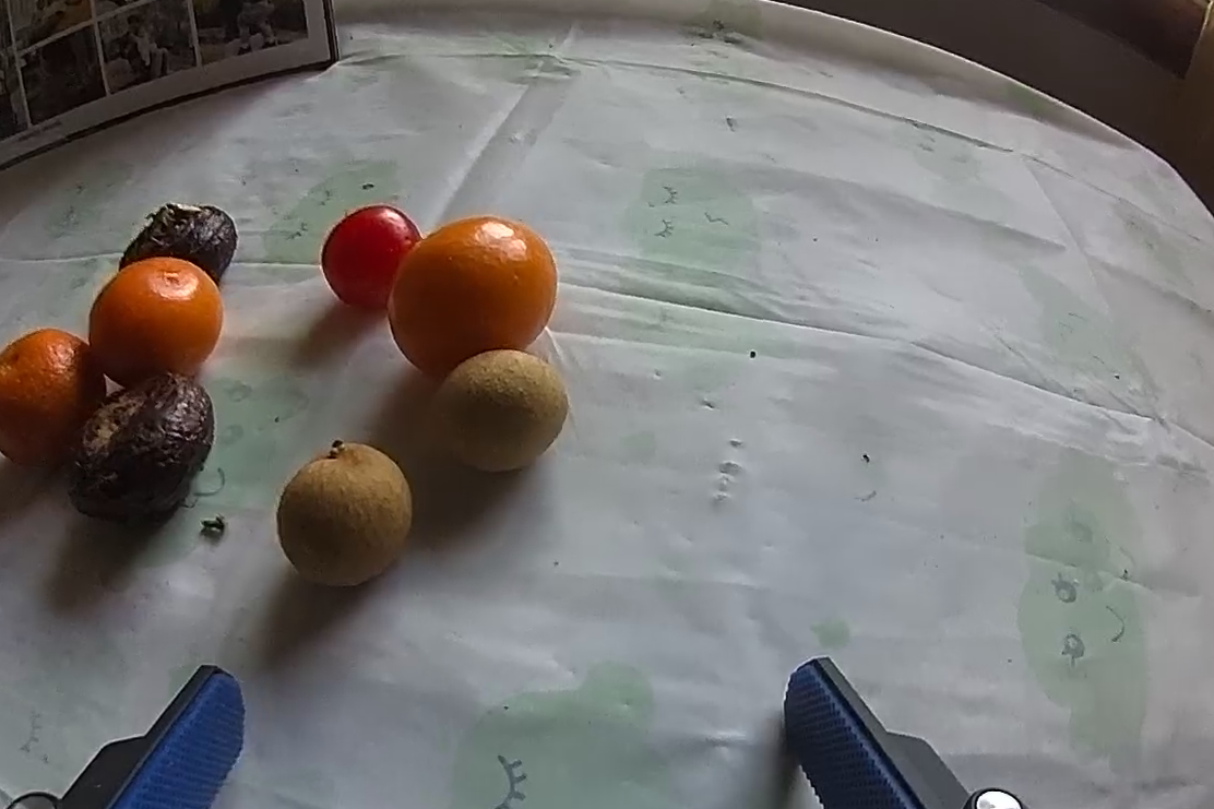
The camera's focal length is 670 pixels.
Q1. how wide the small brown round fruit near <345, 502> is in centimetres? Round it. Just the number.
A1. 3

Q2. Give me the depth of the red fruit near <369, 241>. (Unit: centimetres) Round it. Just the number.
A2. 17

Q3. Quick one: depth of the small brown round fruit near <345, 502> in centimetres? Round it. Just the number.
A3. 12

